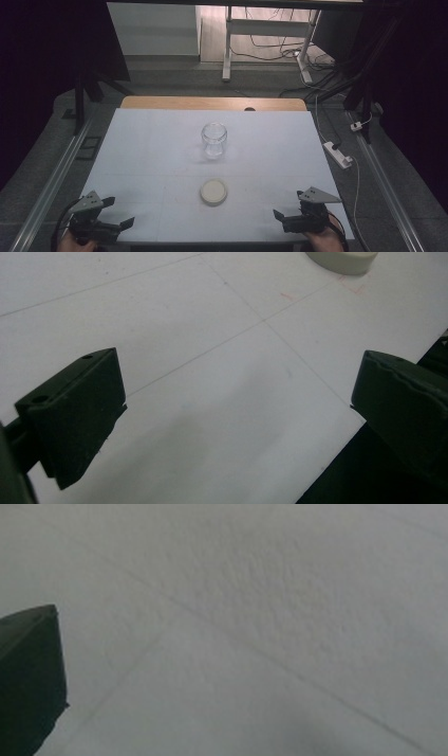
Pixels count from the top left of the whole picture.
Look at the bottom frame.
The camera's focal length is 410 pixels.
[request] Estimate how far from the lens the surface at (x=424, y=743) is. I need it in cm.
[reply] 14.1 cm.
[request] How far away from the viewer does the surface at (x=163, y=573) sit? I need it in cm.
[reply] 18.1 cm.
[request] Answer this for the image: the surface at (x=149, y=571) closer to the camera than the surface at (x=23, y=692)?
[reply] No.
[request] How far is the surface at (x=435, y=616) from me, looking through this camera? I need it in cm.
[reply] 16.3 cm.
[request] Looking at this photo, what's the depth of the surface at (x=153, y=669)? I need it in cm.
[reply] 16.0 cm.
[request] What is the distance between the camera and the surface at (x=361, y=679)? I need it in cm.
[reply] 15.3 cm.
